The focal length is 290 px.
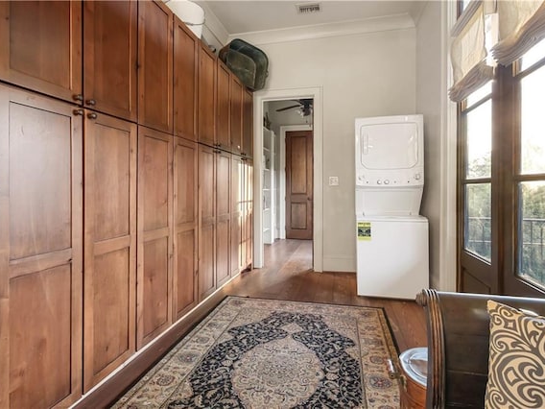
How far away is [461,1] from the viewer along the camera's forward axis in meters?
2.29

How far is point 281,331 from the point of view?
6.76ft

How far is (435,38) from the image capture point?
265 centimetres

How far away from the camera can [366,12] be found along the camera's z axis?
3203 millimetres

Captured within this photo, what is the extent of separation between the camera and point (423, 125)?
9.42 feet

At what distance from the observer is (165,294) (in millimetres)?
2035

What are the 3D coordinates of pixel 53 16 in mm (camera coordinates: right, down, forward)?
(-899, -772, 1219)

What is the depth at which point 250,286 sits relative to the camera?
3.10m

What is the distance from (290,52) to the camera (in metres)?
3.67

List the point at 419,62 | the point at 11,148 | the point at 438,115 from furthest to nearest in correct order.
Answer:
the point at 419,62 > the point at 438,115 > the point at 11,148

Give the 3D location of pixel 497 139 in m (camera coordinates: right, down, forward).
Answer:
(1.38, -0.39, 1.68)

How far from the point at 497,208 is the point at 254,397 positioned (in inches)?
68.5

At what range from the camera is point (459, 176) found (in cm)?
234

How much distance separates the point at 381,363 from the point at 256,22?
12.2ft

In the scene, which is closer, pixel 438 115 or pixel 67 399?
pixel 67 399

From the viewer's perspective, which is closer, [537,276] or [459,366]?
[459,366]

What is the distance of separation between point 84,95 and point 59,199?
1.62ft

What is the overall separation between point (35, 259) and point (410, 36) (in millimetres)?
3998

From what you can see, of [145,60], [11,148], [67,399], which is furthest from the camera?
[145,60]

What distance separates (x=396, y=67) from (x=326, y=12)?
40.9 inches

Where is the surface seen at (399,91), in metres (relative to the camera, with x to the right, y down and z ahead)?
(1.54, -1.36, 3.37)

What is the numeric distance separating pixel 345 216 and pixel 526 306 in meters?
2.83

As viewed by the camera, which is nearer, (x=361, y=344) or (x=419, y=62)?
(x=361, y=344)
